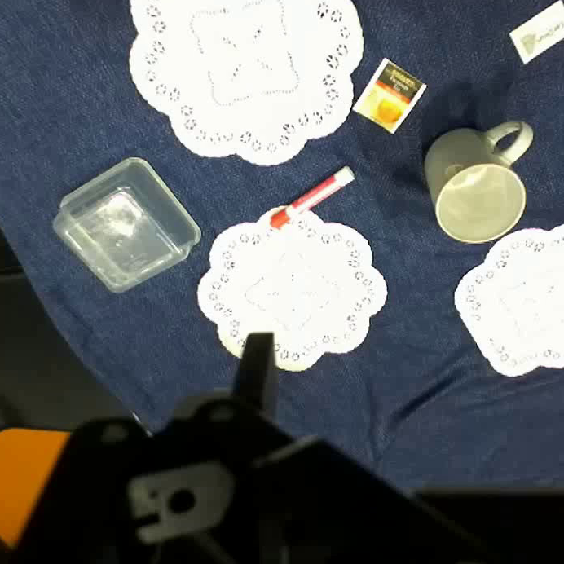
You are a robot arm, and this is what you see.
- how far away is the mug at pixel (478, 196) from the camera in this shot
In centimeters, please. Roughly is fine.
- Approximately 62 centimeters.
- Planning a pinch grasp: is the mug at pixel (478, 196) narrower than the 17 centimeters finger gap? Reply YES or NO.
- YES.
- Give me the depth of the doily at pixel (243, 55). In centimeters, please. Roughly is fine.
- Approximately 63 centimeters.
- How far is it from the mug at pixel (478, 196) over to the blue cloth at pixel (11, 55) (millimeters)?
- Approximately 512 millimeters.
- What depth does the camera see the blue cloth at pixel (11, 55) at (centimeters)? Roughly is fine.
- Approximately 63 centimeters.
